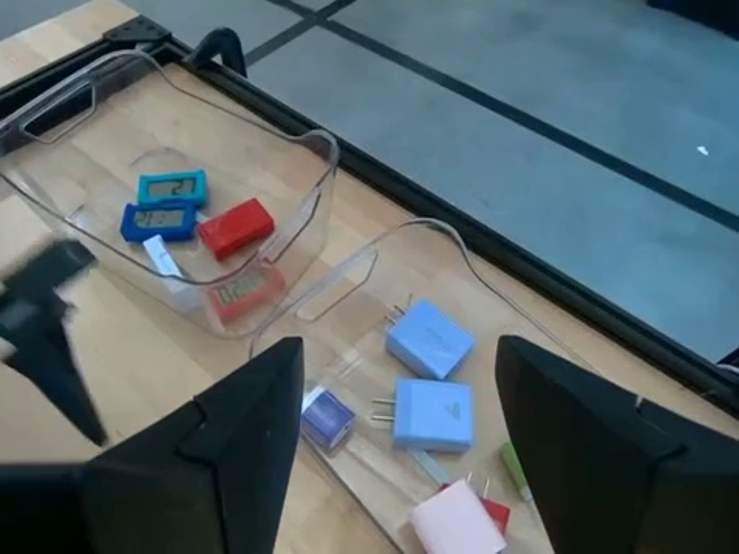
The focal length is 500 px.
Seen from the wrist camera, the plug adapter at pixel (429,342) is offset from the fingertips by 43 millimeters right.
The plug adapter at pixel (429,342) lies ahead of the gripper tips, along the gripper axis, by 252 millimeters.
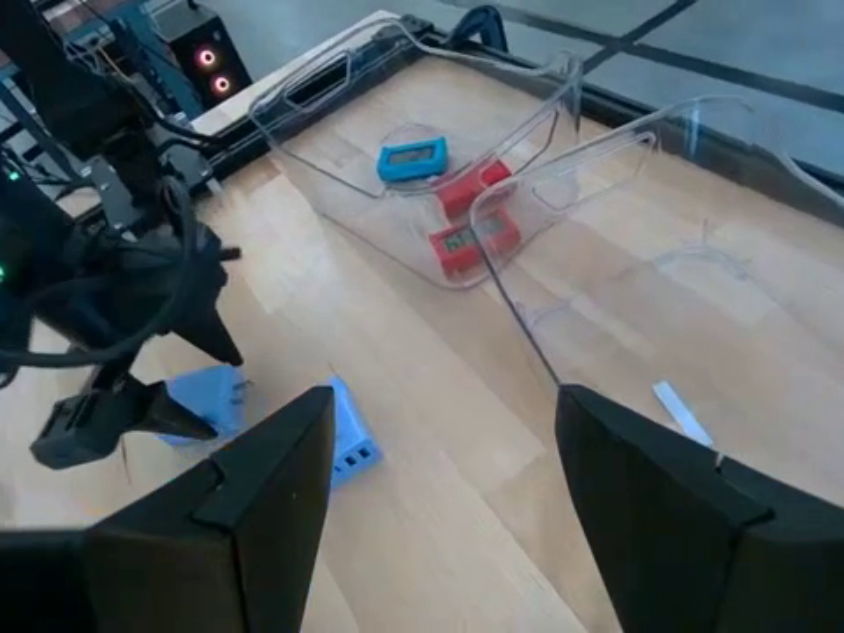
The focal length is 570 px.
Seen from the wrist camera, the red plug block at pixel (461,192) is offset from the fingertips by 41 millimeters right.
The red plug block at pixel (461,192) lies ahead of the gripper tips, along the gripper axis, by 389 millimeters.
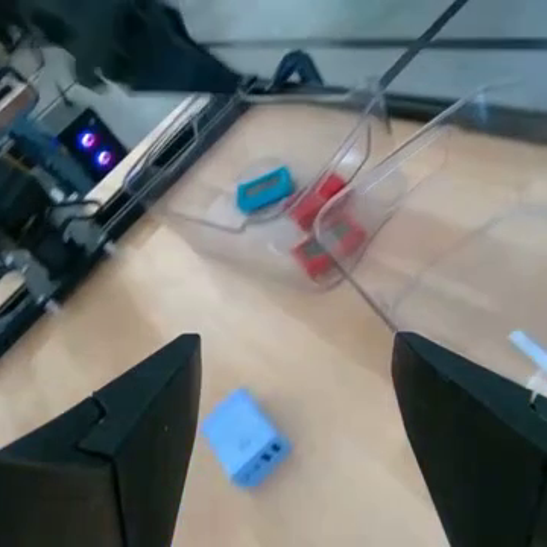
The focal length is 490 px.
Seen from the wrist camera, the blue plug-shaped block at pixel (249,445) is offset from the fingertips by 16 millimeters left.
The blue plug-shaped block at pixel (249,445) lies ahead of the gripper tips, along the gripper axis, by 190 millimeters.
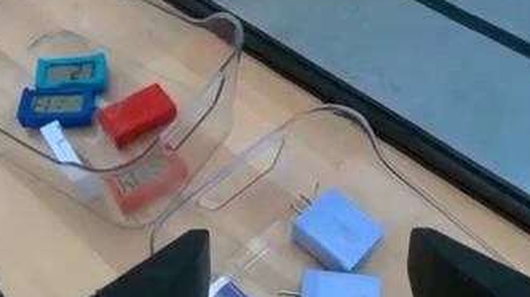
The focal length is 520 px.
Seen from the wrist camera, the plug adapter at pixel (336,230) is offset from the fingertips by 41 millimeters right.
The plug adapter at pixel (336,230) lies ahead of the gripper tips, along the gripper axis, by 254 millimeters.
